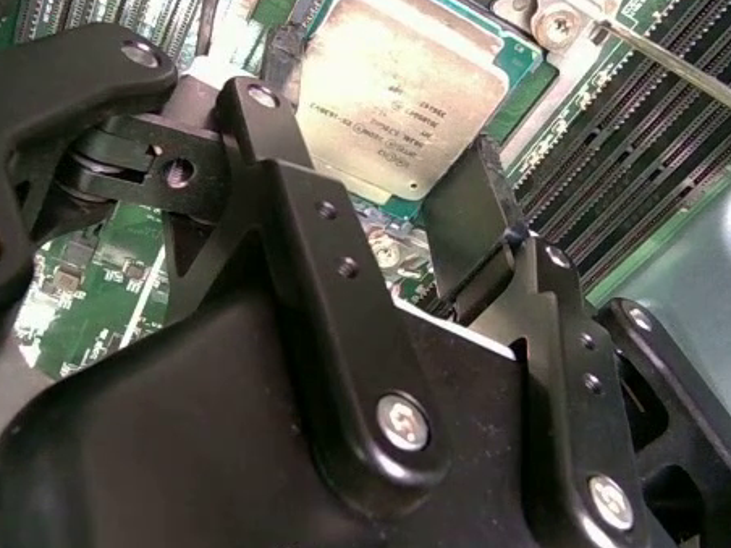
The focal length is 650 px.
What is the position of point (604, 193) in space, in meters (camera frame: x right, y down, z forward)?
(0.060, -0.021, 0.164)

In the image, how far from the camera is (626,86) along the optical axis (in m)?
0.143

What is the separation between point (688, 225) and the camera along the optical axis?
171mm

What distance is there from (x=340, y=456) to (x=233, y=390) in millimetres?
13

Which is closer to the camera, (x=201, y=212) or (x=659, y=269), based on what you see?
(x=201, y=212)

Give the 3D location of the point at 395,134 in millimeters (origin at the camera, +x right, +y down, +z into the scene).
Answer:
(7, -31, 143)

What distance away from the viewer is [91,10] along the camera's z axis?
12.8 centimetres

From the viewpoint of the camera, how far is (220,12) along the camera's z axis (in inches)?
5.13

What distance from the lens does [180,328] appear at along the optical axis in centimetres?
7.4

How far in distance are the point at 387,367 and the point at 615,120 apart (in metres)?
0.104

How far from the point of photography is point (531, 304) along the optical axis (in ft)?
0.370

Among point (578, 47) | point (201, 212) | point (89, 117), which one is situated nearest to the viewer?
point (89, 117)

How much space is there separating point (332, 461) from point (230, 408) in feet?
0.039

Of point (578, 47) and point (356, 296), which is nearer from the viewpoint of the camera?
point (356, 296)

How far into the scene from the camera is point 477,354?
98mm

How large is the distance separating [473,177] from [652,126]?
4.5cm

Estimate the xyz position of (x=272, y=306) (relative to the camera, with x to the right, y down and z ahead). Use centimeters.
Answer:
(-1.2, 0.4, 8.2)

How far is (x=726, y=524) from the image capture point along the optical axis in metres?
0.098

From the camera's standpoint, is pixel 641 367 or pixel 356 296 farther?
pixel 641 367

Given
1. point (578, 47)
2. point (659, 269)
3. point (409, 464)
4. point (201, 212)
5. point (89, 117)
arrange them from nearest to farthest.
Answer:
point (409, 464) → point (89, 117) → point (201, 212) → point (578, 47) → point (659, 269)

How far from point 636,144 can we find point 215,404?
0.126 meters

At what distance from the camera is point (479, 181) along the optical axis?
0.141m
